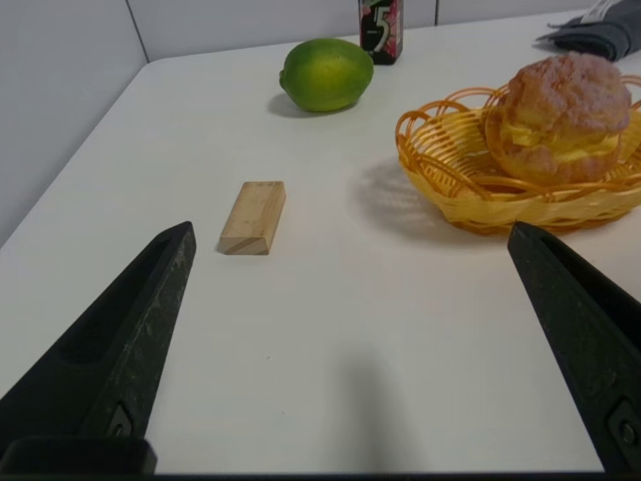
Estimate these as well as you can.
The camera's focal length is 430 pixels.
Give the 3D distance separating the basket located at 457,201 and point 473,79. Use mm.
They're about 255 millimeters apart.

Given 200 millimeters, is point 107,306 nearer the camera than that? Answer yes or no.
yes

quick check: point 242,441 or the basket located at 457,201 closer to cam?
Point 242,441 is closer.

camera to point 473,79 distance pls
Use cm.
Point 473,79 sits about 43.9 centimeters away.

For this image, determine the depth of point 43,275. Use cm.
About 29.0 centimeters from the camera.

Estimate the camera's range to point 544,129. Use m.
0.234 meters or so.

